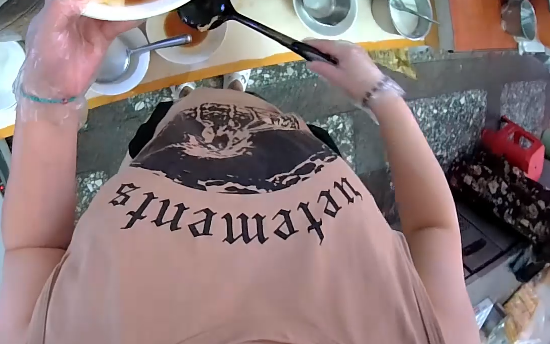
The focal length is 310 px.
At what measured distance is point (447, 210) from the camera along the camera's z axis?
37.2 centimetres

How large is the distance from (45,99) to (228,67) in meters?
0.544

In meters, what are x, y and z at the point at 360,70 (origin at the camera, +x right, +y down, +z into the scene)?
(0.123, -0.136, 0.402)

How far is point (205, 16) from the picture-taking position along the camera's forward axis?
47.6 centimetres

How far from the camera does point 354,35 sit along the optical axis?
79.9 centimetres

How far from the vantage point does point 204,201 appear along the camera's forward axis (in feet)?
0.717

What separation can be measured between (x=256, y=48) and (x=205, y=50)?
125mm

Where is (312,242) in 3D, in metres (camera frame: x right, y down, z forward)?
(0.028, 0.048, 0.214)

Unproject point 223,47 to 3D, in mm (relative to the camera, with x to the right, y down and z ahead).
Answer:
(-106, -281, 653)

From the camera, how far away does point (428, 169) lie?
386 mm

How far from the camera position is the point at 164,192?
0.709 feet

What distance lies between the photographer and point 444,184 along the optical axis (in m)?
0.379

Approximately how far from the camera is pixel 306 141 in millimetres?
293

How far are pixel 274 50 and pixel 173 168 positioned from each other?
57.1 cm

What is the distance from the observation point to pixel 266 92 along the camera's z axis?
54.07 inches

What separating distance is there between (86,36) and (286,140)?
0.678 ft

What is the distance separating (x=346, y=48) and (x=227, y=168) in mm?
281
